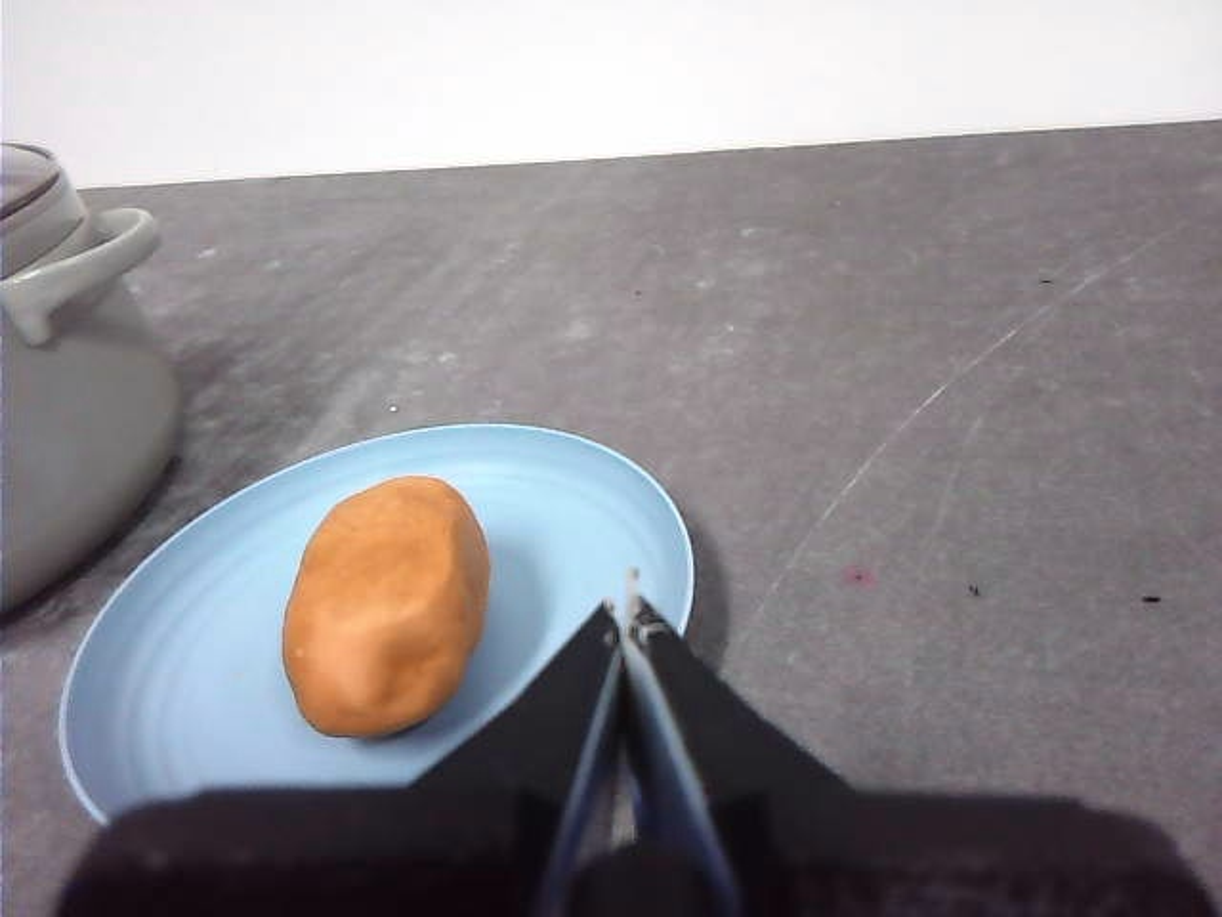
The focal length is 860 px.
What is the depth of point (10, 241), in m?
0.297
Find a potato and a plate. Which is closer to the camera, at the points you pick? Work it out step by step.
Potato: at (386, 602), depth: about 23.3 cm
Plate: at (189, 629), depth: about 30.4 cm
Comparison: 23.3 < 30.4
Answer: potato
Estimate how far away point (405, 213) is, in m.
0.704
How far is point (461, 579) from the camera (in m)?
0.252
